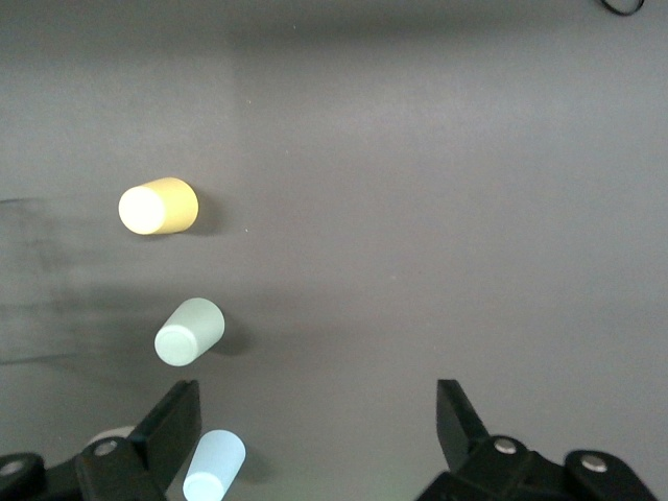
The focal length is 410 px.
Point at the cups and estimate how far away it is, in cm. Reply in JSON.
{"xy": [189, 329], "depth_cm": 50.7}
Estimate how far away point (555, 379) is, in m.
0.601
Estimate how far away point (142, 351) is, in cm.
60.4
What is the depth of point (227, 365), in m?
0.606
